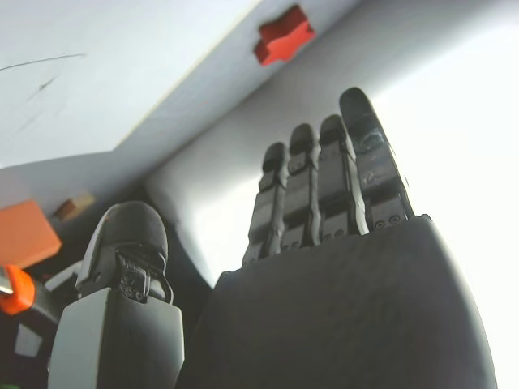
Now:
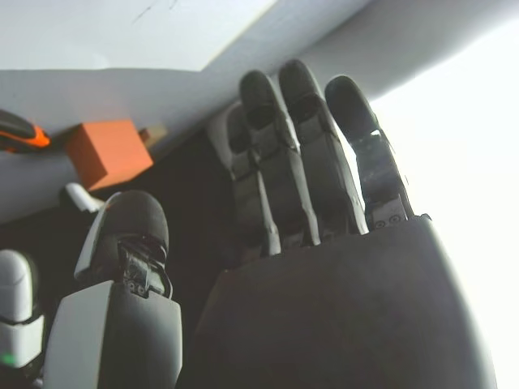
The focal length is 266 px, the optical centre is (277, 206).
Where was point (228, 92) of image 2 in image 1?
[156, 156]
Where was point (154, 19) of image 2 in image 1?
[44, 126]
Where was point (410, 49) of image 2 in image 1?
[314, 112]
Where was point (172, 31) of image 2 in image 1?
[68, 129]
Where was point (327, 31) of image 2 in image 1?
[241, 99]
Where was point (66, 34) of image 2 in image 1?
out of view
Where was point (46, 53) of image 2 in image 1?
out of view
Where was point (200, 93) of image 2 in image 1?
[124, 163]
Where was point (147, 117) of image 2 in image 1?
[69, 189]
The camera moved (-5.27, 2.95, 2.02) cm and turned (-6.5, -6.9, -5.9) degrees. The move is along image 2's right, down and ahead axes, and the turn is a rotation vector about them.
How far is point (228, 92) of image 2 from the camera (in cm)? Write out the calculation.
Match in image 1: (156, 156)
Lens distortion: small
With the camera's turn undone = (156, 156) rotated by (6.5, 6.9, 5.9) degrees = (197, 116)
Shift in x = 197 - 228 = -31 px
Pixels from centre = 197 - 277 = -80 px
Depth = (focal length · move right - pixels from centre · move ahead) / shift = (266 · (-5.27) - (-80) · 2.02) / (-31) = (-1401.82 - (-161.6)) / (-31) = -1240.22 / (-31) = 40.0 cm
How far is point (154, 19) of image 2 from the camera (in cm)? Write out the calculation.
Match in image 1: (44, 126)
Lens distortion: small
With the camera's turn undone = (44, 126) rotated by (6.5, 6.9, 5.9) degrees = (97, 80)
Shift in y = 80 - 19 = 61 px
Pixels from centre = 80 - 206 = -126 px
Depth = (focal length · move down - pixels from centre · move ahead) / shift = (266 · 2.95 - (-126) · 2.02) / 61 = (784.7 - (-254.52)) / 61 = 1039.22 / 61 = 17.0 cm
